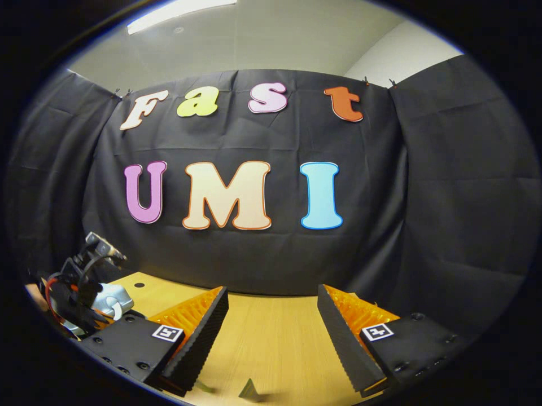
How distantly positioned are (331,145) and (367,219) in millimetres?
411

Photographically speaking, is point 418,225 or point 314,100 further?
point 314,100

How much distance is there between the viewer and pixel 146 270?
0.72 m

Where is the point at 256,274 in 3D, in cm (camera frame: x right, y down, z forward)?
(-6.5, 34.7, 70.9)

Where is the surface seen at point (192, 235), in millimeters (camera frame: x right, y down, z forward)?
(-338, 158, 707)

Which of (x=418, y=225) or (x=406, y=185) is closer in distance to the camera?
(x=418, y=225)

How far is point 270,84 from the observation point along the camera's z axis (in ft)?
2.56

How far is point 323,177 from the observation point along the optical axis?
2.420 ft

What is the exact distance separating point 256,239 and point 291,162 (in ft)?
1.29

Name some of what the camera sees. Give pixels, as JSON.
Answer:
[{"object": "suitcase", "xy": [110, 296]}]

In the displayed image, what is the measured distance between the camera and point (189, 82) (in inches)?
30.88

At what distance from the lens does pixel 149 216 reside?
26.96 inches

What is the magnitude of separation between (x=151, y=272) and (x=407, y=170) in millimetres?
1448

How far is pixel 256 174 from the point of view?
74.2 centimetres

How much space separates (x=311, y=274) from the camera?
2.323 feet

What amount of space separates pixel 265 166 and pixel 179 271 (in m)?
0.68

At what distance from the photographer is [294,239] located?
71.1 cm
